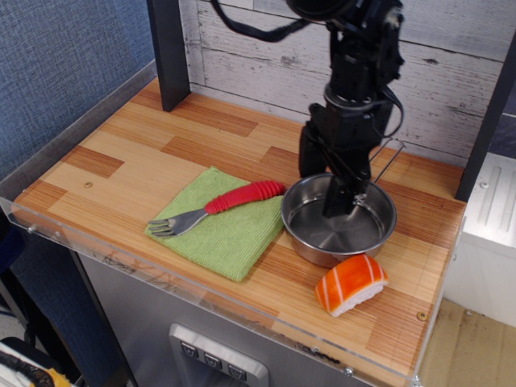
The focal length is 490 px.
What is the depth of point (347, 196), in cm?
40.6
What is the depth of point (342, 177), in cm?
39.7
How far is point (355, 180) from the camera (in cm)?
39.4
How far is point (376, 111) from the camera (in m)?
0.385
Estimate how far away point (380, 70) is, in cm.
34.8
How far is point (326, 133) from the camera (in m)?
0.407
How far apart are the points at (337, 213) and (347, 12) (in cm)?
18.9
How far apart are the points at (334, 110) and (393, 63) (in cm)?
5.6
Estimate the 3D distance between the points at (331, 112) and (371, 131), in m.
0.037
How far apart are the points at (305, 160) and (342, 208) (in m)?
0.060
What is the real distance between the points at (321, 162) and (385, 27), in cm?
16.8
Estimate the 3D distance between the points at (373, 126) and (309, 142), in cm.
6.7
